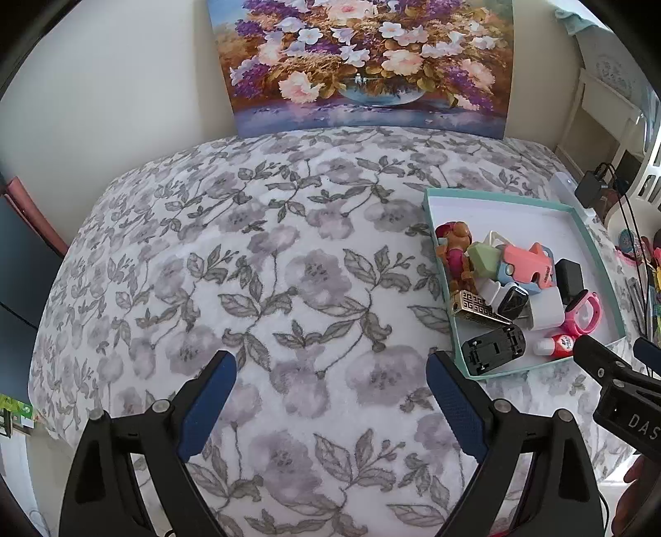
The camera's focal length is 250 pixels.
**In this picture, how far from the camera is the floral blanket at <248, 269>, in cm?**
29.7 centimetres

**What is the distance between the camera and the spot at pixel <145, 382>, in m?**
0.232 metres

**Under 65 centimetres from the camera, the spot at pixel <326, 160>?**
yes

